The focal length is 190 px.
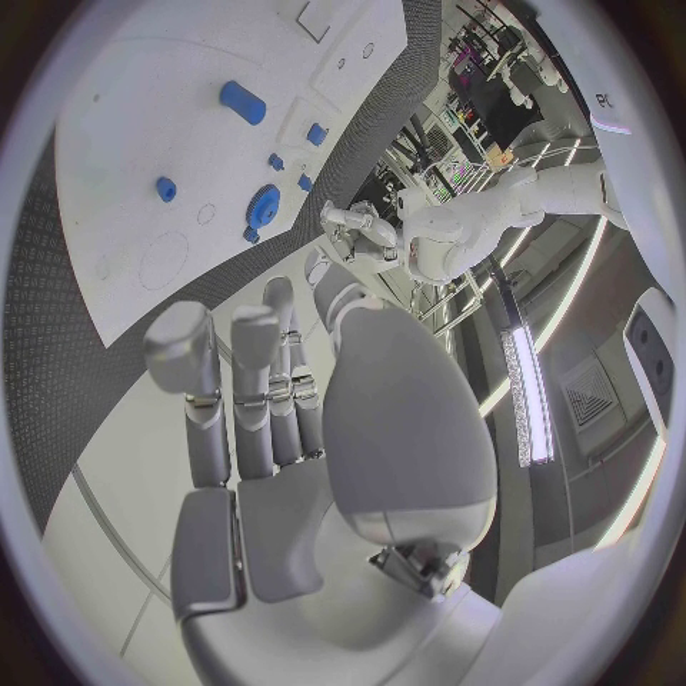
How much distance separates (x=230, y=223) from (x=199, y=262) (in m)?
0.061

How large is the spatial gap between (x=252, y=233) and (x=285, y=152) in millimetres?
112

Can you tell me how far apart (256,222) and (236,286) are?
0.589 ft

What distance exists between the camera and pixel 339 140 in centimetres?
29.8

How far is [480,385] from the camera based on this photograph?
7.045 feet

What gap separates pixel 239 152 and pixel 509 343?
79.4 centimetres

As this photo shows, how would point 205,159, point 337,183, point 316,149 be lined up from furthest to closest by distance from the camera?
point 337,183
point 316,149
point 205,159

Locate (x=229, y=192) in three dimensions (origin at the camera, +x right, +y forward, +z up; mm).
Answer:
(-128, 183, 146)

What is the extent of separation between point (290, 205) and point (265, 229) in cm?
6.7

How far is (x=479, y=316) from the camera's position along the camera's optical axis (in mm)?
2545

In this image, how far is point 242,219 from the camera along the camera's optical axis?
243 millimetres

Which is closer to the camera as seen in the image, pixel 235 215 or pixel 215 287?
pixel 235 215

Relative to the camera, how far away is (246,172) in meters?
0.183

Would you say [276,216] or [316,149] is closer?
[316,149]

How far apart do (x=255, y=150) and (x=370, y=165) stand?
0.543 m

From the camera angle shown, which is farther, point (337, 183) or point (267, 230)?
point (337, 183)

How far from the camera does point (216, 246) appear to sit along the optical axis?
0.231 metres

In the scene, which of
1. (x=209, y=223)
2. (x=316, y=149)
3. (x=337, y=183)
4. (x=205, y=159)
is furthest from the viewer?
(x=337, y=183)

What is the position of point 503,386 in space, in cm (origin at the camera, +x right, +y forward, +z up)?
(131.7, 116.0, -27.0)

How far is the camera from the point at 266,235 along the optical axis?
34.7 cm

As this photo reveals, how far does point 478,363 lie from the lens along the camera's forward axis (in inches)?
90.55

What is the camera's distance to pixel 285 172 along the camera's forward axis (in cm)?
24.7

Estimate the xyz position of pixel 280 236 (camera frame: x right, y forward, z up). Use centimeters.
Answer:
(-13.2, 42.2, 20.5)
